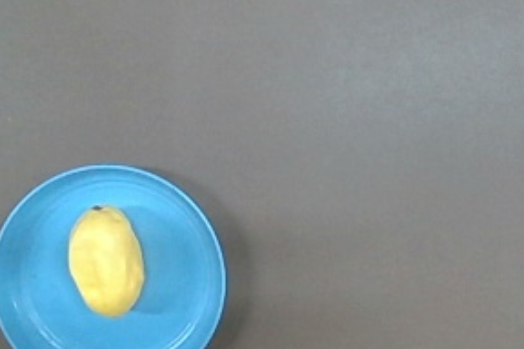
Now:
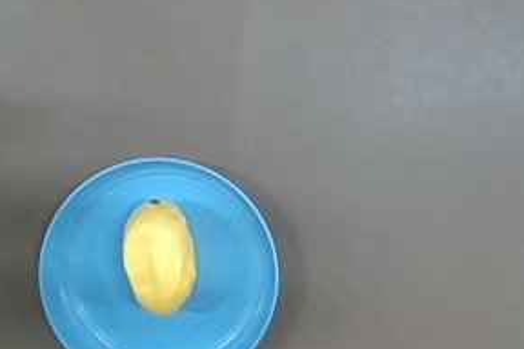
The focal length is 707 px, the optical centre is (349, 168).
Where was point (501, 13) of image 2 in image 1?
[424, 1]
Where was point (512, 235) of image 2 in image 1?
[452, 216]
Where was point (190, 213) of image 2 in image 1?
[134, 217]
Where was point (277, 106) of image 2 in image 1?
[212, 106]
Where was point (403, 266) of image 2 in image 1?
[347, 254]
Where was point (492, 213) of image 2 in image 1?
[430, 196]
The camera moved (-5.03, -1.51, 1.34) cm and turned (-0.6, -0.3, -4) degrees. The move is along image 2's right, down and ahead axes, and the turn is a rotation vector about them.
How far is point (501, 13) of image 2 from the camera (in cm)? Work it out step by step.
Same point in image 1: (424, 1)
Lens distortion: small
Corrected for the turn = (424, 1) rotated by (0.6, 0.3, 4) degrees = (440, -1)
Parallax in x = 440 - 501 = -61 px
Pixels from centre = 440 - 349 = 91 px
Depth = (focal length · move right - pixels from centre · move ahead) / parallax = (707 · (-5.03) - 91 · 1.34) / (-61) = (-3556.21 - 121.94) / (-61) = -3678.15 / (-61) = 60.3 cm
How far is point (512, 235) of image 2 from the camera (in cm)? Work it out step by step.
Same point in image 1: (452, 216)
Lens distortion: small
Corrected for the turn = (452, 216) rotated by (0.6, 0.3, 4) degrees = (452, 216)
Parallax in x = 452 - 512 = -60 px
Pixels from centre = 452 - 349 = 103 px
Depth = (focal length · move right - pixels from centre · move ahead) / parallax = (707 · (-5.03) - 103 · 1.34) / (-60) = (-3556.21 - 138.02) / (-60) = -3694.23 / (-60) = 61.6 cm
